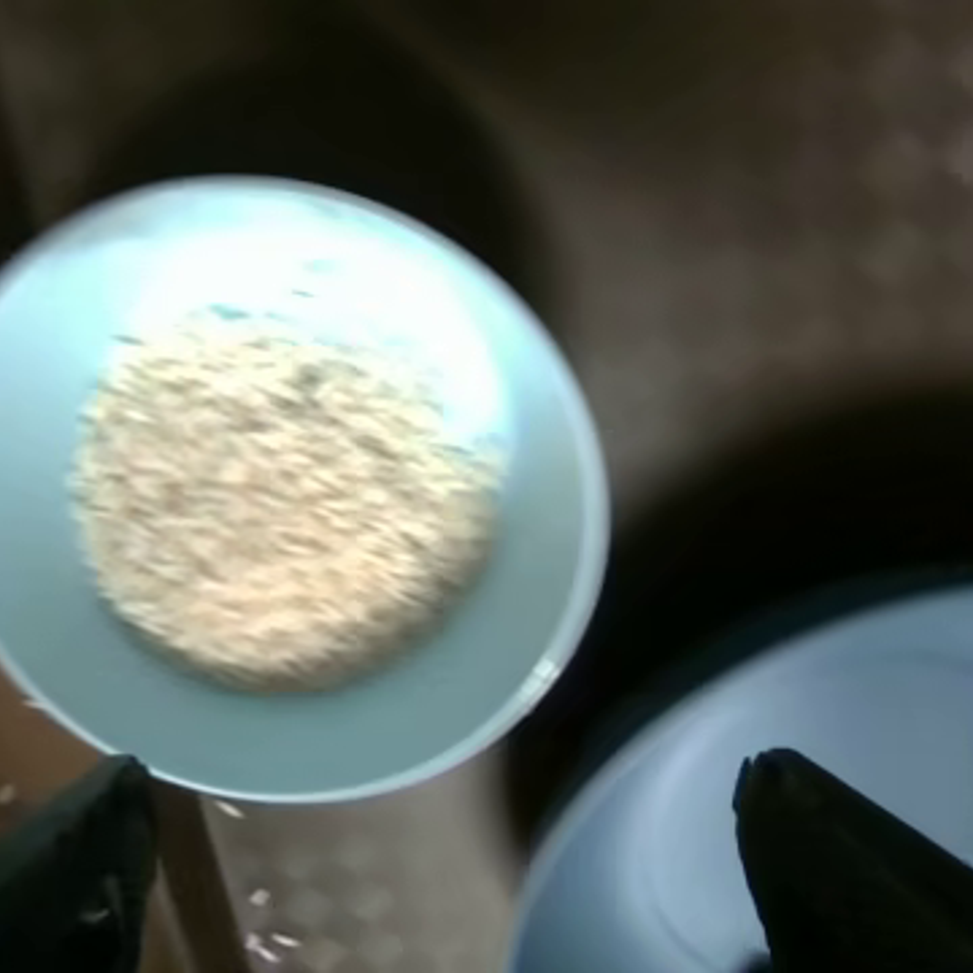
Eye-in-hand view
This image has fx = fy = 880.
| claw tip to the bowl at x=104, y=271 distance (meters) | 0.111 |
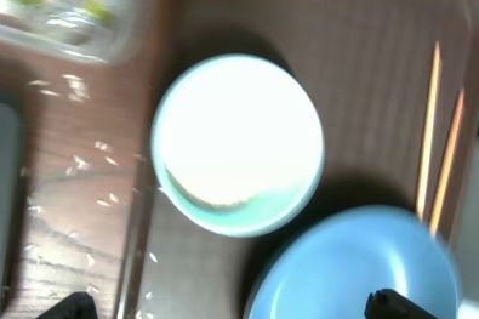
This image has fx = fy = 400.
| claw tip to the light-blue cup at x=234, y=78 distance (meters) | 0.201 |
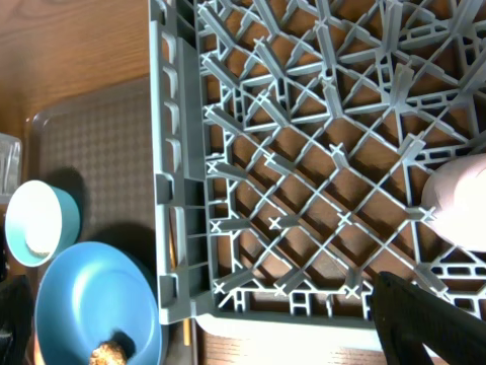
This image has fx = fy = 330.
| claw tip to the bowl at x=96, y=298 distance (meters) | 0.406 |
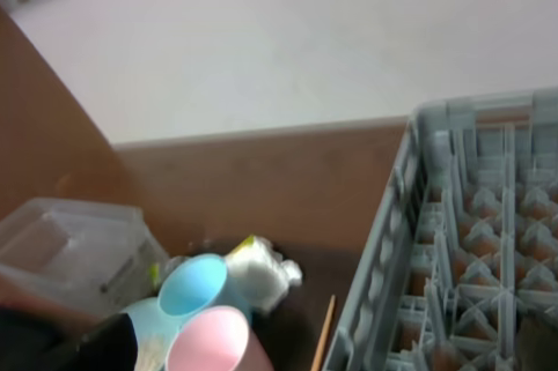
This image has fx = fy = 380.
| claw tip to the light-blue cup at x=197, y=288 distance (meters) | 0.343 |
